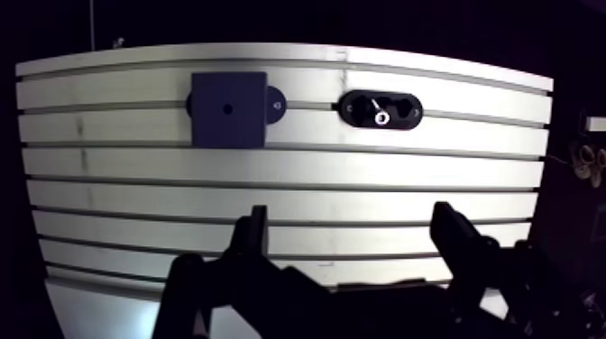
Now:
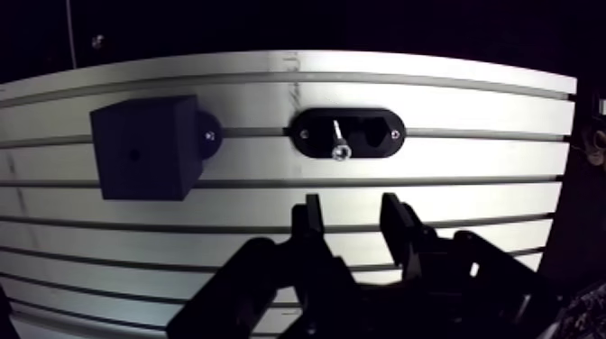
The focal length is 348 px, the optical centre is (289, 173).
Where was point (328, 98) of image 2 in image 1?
[368, 83]
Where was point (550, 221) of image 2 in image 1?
[535, 194]
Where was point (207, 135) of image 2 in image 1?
[275, 105]
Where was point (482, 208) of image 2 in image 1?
[480, 178]
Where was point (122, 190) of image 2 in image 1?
[211, 139]
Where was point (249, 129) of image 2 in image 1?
[306, 102]
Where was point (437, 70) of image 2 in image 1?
[447, 67]
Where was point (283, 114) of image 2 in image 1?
[334, 93]
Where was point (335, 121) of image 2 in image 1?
[373, 99]
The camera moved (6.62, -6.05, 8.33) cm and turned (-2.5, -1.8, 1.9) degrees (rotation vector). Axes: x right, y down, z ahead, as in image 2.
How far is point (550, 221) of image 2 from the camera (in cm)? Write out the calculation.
In image 1: (535, 194)
Lens distortion: too large to triangulate
Depth by eye ≈ 34.6 cm
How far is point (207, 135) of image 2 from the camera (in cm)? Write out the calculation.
In image 1: (275, 105)
Lens distortion: small
Corrected for the turn = (275, 105) rotated by (2.5, 1.8, -1.9) degrees = (283, 89)
Shift in x = 283 − 207 = 76 px
Pixels from centre = 283 − 289 = -6 px
Depth = (focal length × move right − pixels from centre × move ahead) ÷ shift = (348 × 6.62 − (-6) × 8.33) ÷ 76 = (2303.76 − (-49.98)) ÷ 76 = 2353.74 ÷ 76 = 31.0 cm
